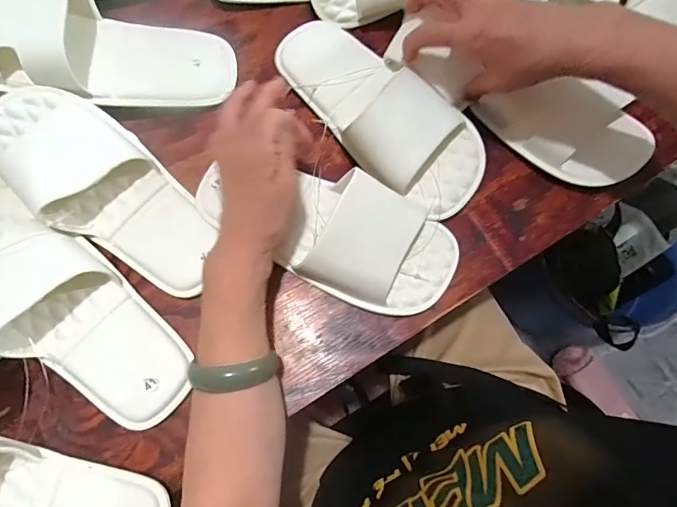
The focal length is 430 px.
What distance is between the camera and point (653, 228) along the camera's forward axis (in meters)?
0.74

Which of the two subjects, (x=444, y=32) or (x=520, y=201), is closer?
(x=444, y=32)

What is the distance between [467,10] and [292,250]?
0.24 metres

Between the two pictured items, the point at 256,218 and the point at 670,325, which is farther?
the point at 670,325

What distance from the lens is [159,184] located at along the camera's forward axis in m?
0.40

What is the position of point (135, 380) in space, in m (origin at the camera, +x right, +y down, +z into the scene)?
(-0.164, 0.103, 0.352)

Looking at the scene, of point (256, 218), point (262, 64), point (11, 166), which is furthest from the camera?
point (262, 64)

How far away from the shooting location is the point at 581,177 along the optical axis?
404 mm

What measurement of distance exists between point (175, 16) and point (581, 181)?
1.458ft

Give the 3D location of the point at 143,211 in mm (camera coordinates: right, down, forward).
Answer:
(-176, -38, 393)

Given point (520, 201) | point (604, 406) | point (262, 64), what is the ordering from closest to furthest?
point (520, 201) < point (262, 64) < point (604, 406)

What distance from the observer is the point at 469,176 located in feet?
1.32

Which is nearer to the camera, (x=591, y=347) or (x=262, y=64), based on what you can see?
(x=262, y=64)

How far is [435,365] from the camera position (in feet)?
1.70

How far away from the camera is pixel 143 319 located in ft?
1.21

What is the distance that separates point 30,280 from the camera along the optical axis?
34.3 centimetres

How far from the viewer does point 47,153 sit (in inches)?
13.80

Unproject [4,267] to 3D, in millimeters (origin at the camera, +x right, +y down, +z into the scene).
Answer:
(-259, 11, 340)

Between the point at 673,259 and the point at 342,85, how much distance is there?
0.73 metres

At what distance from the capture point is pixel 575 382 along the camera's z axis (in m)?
0.97

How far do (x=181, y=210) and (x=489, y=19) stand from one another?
30.1 centimetres

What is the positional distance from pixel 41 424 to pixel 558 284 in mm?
751

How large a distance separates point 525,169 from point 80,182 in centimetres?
39.3
